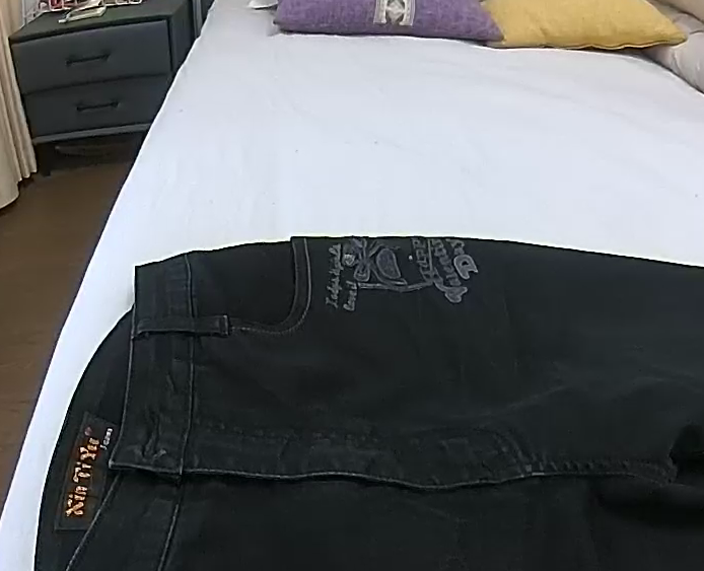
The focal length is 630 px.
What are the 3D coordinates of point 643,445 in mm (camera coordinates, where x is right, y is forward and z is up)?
(194, 373, -98)

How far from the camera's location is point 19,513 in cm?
33.6

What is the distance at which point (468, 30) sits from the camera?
150.7 cm

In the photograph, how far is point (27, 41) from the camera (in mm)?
2225

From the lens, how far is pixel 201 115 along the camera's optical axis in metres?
0.96

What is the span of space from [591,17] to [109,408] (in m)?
1.65

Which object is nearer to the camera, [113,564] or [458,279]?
[113,564]

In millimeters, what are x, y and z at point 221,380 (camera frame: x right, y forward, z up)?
(-92, 431, -65)

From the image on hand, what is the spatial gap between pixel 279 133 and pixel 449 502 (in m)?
0.67

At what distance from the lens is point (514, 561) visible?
32.0 centimetres

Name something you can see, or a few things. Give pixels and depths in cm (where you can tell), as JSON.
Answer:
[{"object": "white bed", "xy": [414, 156], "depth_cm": 84.0}, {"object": "nightstand", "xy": [92, 63]}]

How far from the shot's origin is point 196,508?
1.119 feet

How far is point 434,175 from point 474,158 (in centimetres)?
8.9

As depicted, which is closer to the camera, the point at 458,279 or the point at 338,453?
the point at 338,453

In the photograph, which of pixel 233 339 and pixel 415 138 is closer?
pixel 233 339

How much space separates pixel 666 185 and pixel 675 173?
0.06 metres

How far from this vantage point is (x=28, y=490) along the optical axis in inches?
13.80

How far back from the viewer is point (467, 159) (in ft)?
2.77
